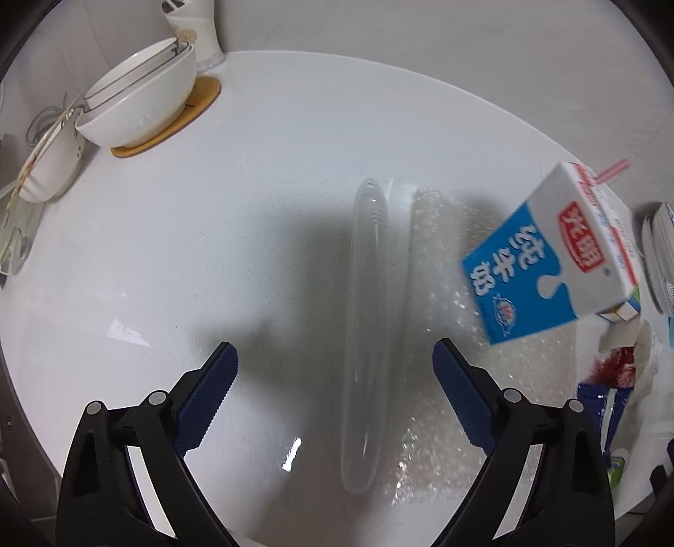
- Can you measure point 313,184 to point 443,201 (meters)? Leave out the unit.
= 0.109
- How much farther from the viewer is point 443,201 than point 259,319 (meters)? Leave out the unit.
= 0.034
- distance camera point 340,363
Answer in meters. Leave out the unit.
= 0.154
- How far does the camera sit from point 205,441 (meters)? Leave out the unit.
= 0.133
